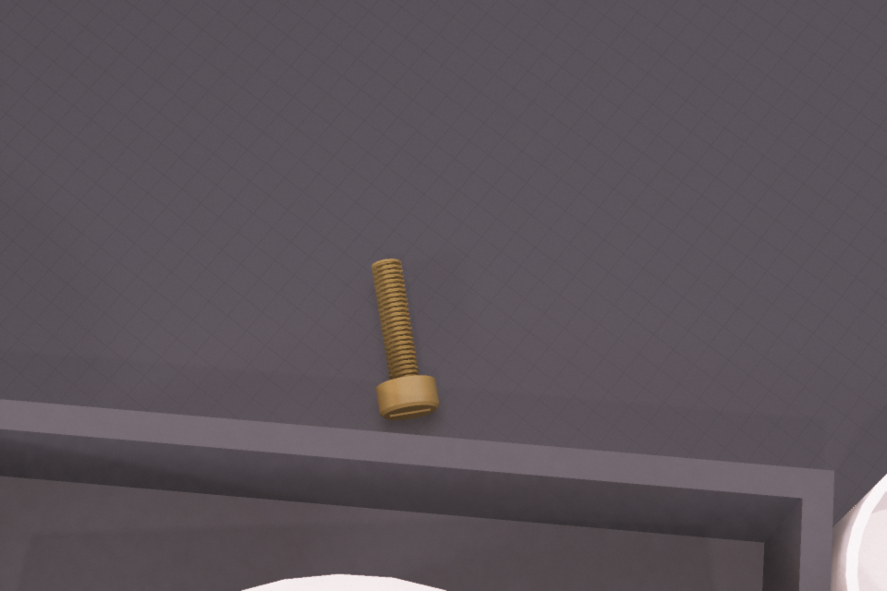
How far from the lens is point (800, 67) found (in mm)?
654

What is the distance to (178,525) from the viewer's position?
23.94 inches

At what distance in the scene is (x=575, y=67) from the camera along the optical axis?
0.655m

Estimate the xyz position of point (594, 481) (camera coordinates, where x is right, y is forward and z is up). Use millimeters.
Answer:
(42, 539, -52)

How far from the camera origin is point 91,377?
0.626 meters

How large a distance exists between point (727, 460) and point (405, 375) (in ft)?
0.346

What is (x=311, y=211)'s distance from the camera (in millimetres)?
641

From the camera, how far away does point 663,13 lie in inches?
26.00

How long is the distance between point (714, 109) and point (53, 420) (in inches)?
9.69

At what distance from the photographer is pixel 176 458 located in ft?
1.842

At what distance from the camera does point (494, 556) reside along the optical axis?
0.604m

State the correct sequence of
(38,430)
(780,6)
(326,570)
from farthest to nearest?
1. (780,6)
2. (326,570)
3. (38,430)

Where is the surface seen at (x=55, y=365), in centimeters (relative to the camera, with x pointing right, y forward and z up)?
(-12.5, 62.7, -2.2)

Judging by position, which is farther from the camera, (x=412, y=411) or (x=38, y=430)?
(x=412, y=411)

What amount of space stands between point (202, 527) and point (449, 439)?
107mm

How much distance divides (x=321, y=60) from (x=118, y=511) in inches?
6.53

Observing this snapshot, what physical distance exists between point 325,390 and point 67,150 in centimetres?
12.0

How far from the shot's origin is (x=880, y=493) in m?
0.525

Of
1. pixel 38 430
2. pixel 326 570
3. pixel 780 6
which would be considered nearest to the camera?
pixel 38 430

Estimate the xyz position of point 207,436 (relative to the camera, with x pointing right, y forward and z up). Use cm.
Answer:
(-6.6, 54.3, -3.9)

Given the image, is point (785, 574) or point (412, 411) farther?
point (412, 411)

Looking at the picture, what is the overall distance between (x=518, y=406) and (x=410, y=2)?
0.146 metres
